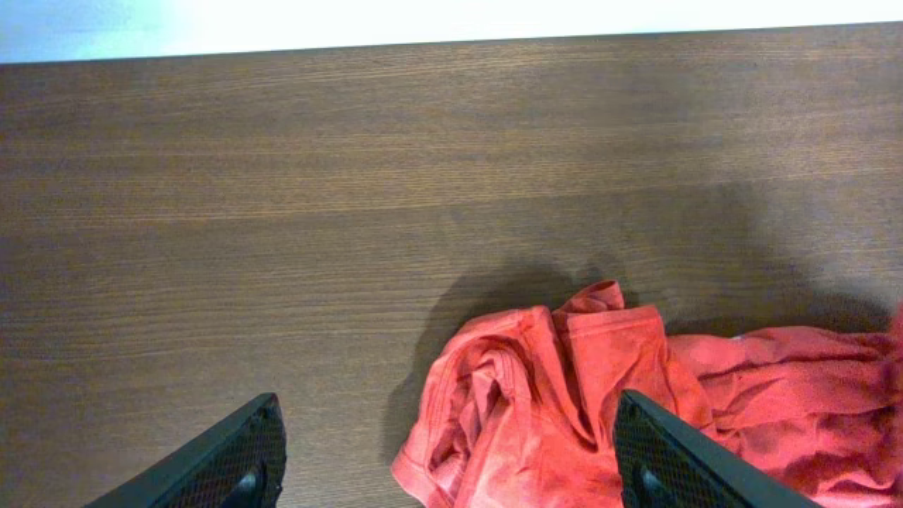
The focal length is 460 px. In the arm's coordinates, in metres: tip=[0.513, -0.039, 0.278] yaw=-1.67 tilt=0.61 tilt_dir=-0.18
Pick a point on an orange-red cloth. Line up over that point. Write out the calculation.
Orange-red cloth: pixel (788, 392)
Where the gripper would land: (429, 347)
Offset right in the image ≈ 0.284 m
Offset up in the image ≈ -0.032 m
Image right, in the arm's axes = (cos(yaw), sin(yaw)) = (cos(-1.67), sin(-1.67)) = (-0.099, -0.995)
Image up, in the arm's axes = (-sin(yaw), cos(yaw)) = (0.995, -0.099)
Move = offset right × image right + offset up × image up = 0.284 × (-0.099, -0.995) + (-0.032) × (0.995, -0.099) = (-0.060, -0.279) m
New position = tip + move = (0.513, -0.039) + (-0.060, -0.279) = (0.453, -0.318) m
Length of the move = √((-0.060)² + (-0.279)²) = 0.285 m
Already lined up (within 0.02 m)? 0.285 ≥ 0.02, so no
